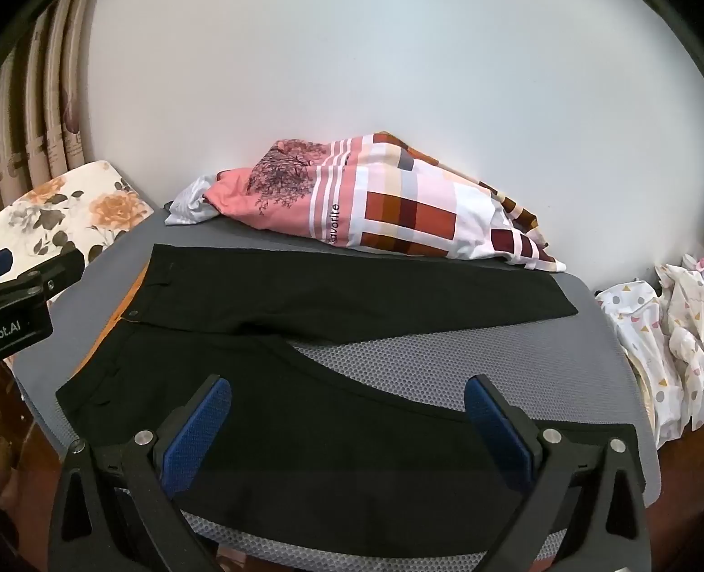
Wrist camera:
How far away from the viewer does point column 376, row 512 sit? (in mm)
187 mm

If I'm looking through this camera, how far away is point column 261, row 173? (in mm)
525 mm

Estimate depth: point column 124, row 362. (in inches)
10.5 in

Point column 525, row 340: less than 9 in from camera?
no

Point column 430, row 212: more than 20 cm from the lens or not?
yes

